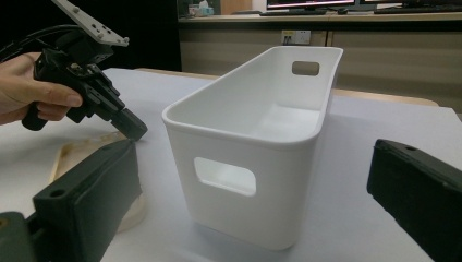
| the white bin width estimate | 4 inches |
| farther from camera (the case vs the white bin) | the case |
